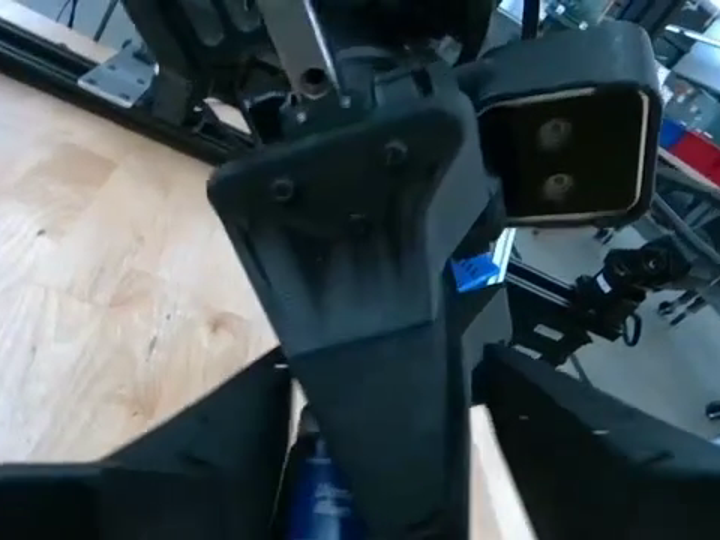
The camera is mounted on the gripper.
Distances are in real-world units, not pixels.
the spot at (393, 116) ↔ the spot at (180, 92) distance = 438 mm
distance the spot at (155, 116) to the spot at (270, 68) = 424 mm
nearer the camera, the spot at (155, 116) or the spot at (272, 500) = The spot at (272, 500)
